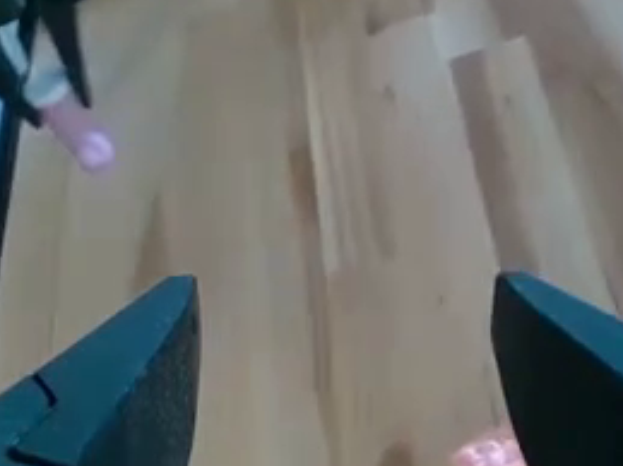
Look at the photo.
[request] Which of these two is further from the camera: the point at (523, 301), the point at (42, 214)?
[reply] My answer is the point at (42, 214).
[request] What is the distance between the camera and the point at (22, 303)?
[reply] Looks like 48 cm.
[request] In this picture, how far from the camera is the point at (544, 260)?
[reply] 37 cm from the camera.
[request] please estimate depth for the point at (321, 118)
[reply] It's roughly 46 cm from the lens.
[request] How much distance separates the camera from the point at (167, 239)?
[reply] Looks like 46 cm.
